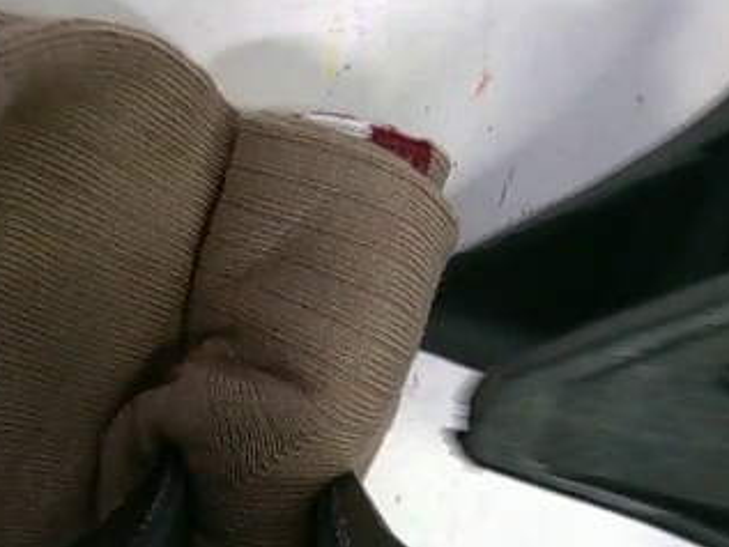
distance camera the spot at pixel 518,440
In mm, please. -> Close to 124 mm.
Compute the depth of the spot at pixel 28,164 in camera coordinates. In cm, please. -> It's roughly 11.0 cm from the lens.
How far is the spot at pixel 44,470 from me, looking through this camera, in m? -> That's 0.123 m.
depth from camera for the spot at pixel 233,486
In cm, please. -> Approximately 12.5 cm.
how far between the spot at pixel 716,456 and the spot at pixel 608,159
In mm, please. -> Straight line: 135 mm.
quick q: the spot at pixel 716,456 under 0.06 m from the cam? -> No
